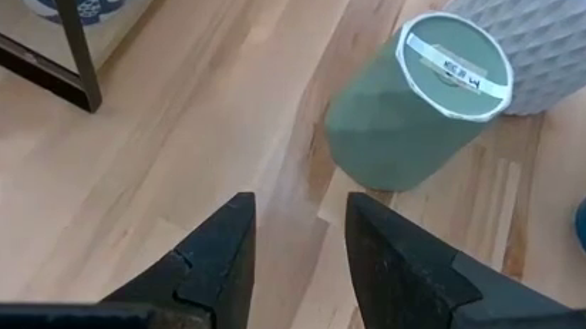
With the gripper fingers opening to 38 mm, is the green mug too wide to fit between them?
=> Yes.
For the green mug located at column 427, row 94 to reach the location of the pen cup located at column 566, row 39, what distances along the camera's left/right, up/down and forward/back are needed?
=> Right 100 mm, then up 37 mm, then forward 35 mm.
